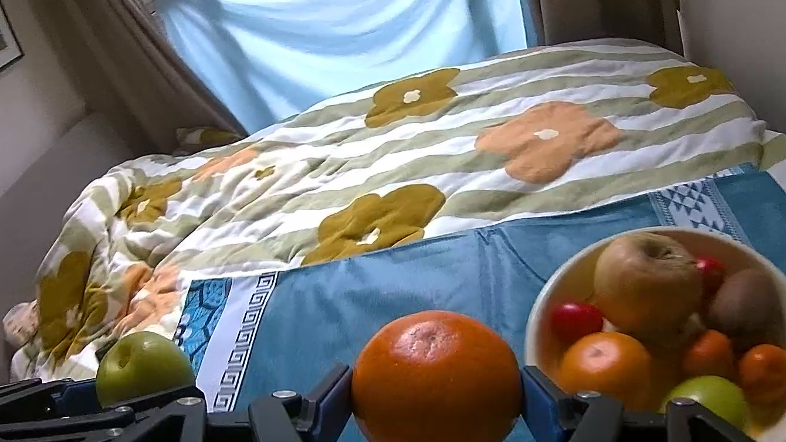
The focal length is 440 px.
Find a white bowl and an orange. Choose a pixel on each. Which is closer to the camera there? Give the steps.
White bowl: pixel (572, 284), depth ≈ 30.2 cm
Orange: pixel (434, 381), depth ≈ 11.6 cm
Depths: 11.6 < 30.2
Closer: orange
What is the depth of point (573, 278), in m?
0.303
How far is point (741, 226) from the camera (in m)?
0.312
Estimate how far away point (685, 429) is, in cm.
7.3
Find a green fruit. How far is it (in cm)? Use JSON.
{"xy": [145, 363], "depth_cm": 16.1}
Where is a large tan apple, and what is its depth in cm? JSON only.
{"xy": [647, 278], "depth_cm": 23.7}
